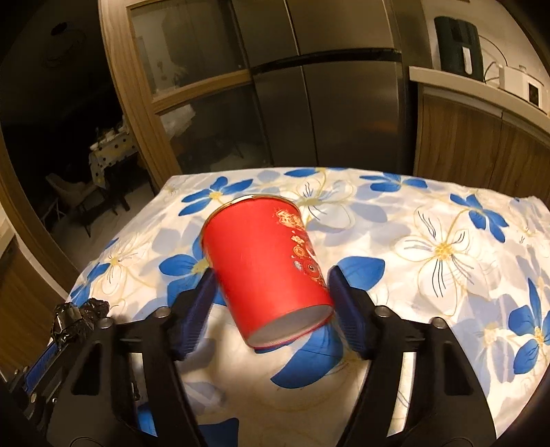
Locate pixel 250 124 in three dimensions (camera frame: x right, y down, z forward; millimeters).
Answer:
(-123, -530, 1091)

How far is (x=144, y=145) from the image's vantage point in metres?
0.741

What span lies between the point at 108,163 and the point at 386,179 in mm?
2162

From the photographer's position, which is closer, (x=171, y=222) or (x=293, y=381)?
(x=293, y=381)

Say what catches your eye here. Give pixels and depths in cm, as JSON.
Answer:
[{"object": "red paper cup", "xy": [265, 268], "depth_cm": 10.4}]

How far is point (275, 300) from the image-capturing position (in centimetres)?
9.3

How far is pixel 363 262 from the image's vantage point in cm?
14.9

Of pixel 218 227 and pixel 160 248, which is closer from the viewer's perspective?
pixel 218 227

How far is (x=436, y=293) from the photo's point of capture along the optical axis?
10.9 centimetres

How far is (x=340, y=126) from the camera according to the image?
0.672 meters

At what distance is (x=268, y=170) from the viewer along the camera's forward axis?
315 millimetres

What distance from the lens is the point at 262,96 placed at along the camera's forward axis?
35.08 inches

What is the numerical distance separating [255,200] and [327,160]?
2.487 ft

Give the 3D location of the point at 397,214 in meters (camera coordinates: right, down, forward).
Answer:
(0.124, -0.005, 0.180)

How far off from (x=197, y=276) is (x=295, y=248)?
0.331 ft

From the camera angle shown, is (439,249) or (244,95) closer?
(439,249)

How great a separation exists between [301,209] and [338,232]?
0.171 feet

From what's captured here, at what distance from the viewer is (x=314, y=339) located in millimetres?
114
